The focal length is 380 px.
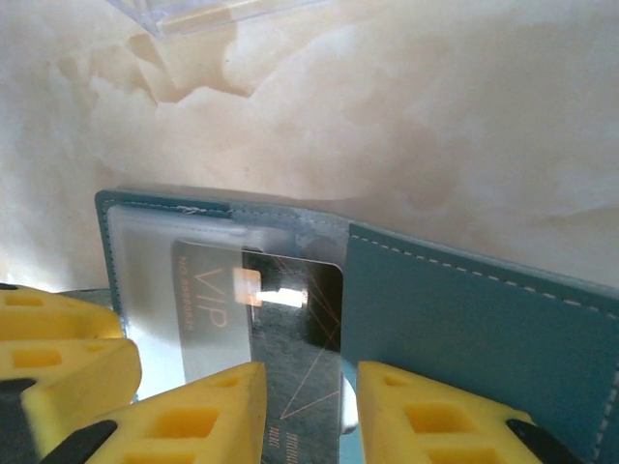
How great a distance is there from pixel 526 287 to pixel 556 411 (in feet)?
0.067

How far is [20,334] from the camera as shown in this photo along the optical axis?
0.115 metres

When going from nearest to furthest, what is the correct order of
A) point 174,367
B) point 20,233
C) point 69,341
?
point 69,341 → point 174,367 → point 20,233

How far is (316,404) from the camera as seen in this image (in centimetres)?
10.8

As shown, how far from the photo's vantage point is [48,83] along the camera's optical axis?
0.137 m

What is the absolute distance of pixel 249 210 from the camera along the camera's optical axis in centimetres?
11.0

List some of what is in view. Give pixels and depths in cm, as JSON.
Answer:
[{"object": "dark credit card", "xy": [290, 329], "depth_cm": 10.4}, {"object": "card holder", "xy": [484, 329], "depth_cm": 6.8}]

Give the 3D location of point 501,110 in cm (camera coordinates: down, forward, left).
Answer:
(-2.7, 8.1, -4.1)

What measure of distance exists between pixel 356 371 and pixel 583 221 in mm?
62

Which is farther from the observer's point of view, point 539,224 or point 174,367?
point 174,367

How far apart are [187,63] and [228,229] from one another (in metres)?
0.050

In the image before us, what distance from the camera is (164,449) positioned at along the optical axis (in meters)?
0.058

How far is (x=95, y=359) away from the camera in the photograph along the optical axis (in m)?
0.098

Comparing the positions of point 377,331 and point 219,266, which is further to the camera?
point 219,266

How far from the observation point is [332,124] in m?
0.097

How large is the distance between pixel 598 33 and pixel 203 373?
13.4 cm

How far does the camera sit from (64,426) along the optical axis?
0.278 ft

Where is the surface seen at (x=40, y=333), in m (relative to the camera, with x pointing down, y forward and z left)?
(0.030, 0.118, 0.084)
